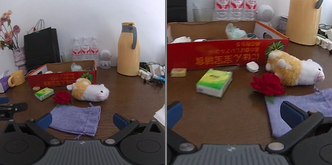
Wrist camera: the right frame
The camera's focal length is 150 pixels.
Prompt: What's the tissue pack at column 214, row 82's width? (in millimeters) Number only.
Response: 55

